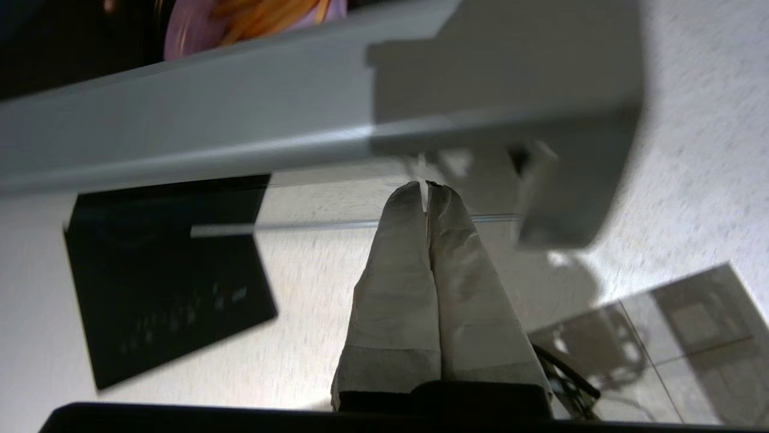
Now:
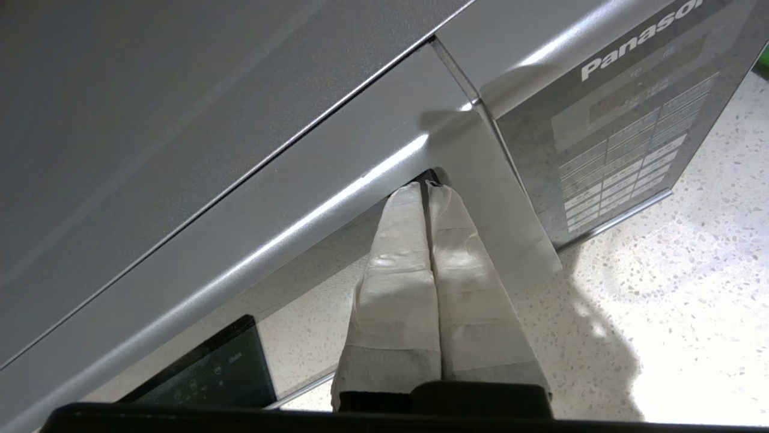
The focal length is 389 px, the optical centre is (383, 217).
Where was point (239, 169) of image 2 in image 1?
out of view
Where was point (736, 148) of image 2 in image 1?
out of view
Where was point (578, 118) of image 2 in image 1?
out of view
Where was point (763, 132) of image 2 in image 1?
out of view
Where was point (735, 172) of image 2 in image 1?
out of view
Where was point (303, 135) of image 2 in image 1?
out of view
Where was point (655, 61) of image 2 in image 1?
out of view
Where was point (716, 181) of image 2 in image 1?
out of view
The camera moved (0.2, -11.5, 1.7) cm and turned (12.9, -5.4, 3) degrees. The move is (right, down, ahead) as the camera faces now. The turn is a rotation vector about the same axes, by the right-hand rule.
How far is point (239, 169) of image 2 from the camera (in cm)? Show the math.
Match in image 1: out of view, so can't triangulate
Estimated depth: about 13.2 cm
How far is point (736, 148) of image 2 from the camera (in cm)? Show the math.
Match in image 1: out of view, so can't triangulate
Estimated depth: about 28.8 cm
